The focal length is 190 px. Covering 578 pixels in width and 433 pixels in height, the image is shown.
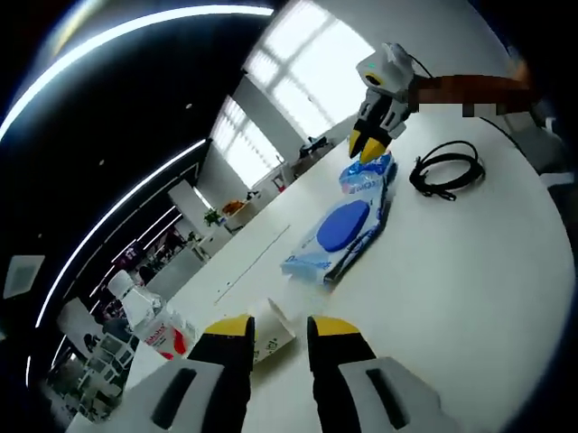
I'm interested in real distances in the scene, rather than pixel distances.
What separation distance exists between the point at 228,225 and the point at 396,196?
3.497 meters

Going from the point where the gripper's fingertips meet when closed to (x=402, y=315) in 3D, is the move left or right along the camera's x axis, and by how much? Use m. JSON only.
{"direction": "right", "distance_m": 0.102}

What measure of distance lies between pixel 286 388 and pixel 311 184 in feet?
2.582

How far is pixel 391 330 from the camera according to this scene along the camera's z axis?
0.125m

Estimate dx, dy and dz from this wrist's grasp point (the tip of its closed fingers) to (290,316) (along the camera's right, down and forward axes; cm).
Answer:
(0.8, 6.3, 10.4)

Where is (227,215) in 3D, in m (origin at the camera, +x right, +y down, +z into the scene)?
(-1.261, -0.275, 3.967)

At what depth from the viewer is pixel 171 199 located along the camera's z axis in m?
5.062

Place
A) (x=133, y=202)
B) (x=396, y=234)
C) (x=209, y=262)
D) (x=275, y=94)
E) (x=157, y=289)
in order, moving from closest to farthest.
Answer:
(x=396, y=234) → (x=209, y=262) → (x=157, y=289) → (x=275, y=94) → (x=133, y=202)

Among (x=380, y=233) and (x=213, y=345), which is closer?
(x=213, y=345)

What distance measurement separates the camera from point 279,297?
282 millimetres

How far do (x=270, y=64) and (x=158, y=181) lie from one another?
13.402 ft

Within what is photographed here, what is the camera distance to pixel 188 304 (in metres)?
0.567

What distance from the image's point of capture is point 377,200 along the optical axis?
28.2 centimetres

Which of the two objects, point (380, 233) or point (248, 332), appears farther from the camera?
point (380, 233)

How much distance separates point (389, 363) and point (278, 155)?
3.781 meters

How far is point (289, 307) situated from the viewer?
24.6 centimetres

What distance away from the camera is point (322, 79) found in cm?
194.2

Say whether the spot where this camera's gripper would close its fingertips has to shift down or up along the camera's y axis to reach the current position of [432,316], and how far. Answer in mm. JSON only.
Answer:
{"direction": "down", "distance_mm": 19}

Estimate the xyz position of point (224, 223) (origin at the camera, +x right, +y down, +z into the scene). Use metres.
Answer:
(-1.175, -0.090, 3.529)

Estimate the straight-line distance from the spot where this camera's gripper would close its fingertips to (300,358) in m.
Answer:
0.090

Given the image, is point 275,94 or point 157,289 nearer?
point 157,289

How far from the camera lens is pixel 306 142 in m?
2.855

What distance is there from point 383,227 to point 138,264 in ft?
13.503

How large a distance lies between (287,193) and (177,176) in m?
5.188

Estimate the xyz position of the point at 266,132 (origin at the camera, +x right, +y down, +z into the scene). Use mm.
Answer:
(-357, -1777, 3230)

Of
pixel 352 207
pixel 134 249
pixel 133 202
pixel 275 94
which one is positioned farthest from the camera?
pixel 133 202

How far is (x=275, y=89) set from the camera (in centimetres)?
250.0
